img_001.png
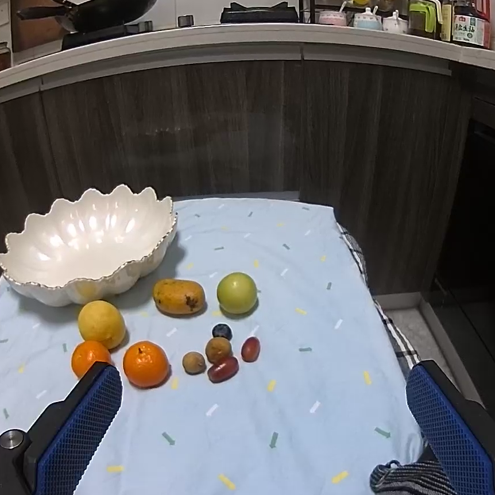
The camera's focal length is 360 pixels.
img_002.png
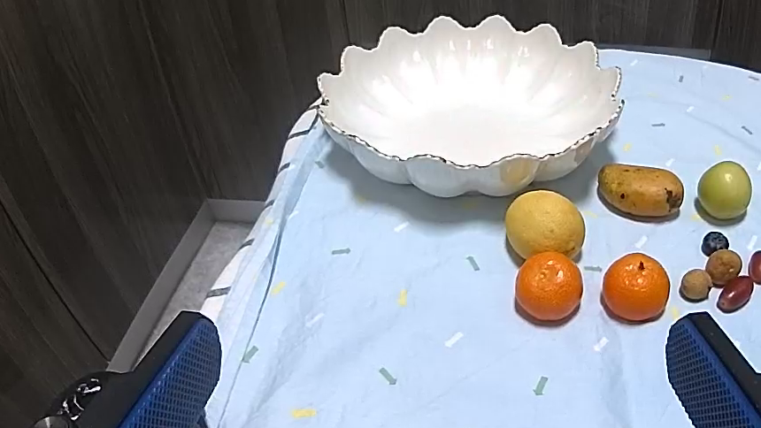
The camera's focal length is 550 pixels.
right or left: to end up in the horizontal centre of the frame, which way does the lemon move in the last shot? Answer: left
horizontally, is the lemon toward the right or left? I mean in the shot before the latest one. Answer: left
